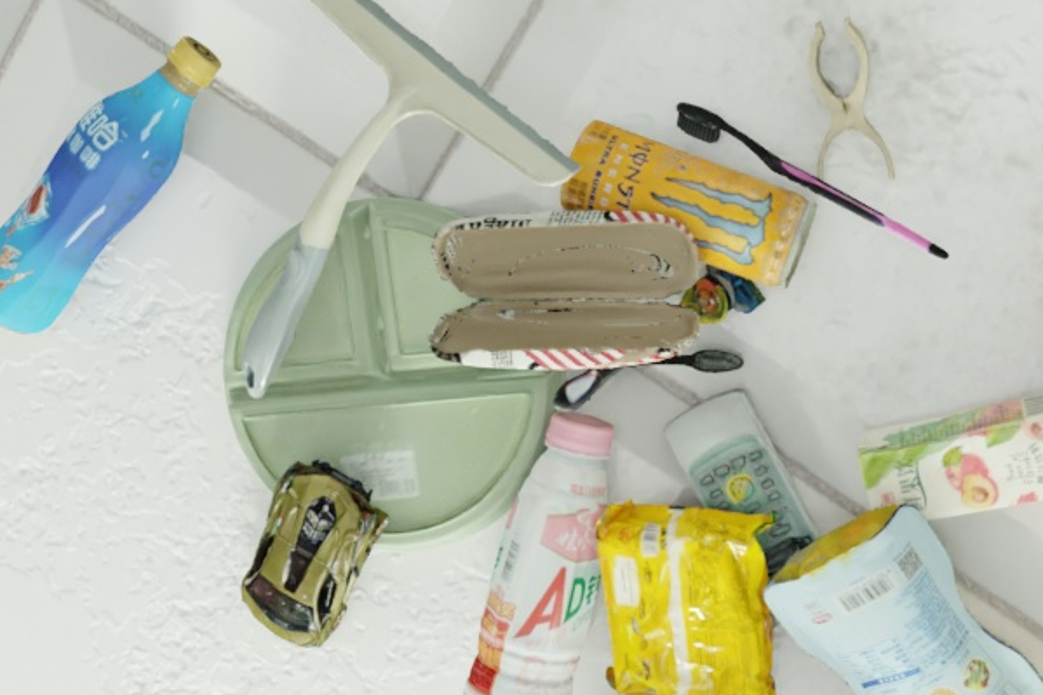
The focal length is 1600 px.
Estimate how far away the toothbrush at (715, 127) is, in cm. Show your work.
Edge pixels: (676, 118), (945, 250)
Real size across the line of sight ≈ 17.6 cm
Size in pixels = √((945 - 676)² + (250 - 118)²) = 300 px
Depth = focal length × real size / size in pixels = 1600 × 17.6 / 300 = 93.9 cm
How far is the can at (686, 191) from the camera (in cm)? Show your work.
Edge pixels: (569, 154), (804, 240)
Real size across the line of sight ≈ 14.9 cm
Size in pixels = √((804 - 569)² + (240 - 154)²) = 250 px
Depth = focal length × real size / size in pixels = 1600 × 14.9 / 250 = 95.4 cm
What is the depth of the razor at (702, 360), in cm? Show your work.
Edge pixels: (569, 409), (741, 277)
Real size across the line of sight ≈ 13.1 cm
Size in pixels = √((741 - 569)² + (409 - 277)²) = 217 px
Depth = focal length × real size / size in pixels = 1600 × 13.1 / 217 = 96.6 cm
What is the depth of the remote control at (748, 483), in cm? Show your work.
Edge pixels: (698, 403), (787, 561)
Real size across the line of sight ≈ 11.2 cm
Size in pixels = √((787 - 698)² + (561 - 403)²) = 181 px
Depth = focal length × real size / size in pixels = 1600 × 11.2 / 181 = 99.0 cm
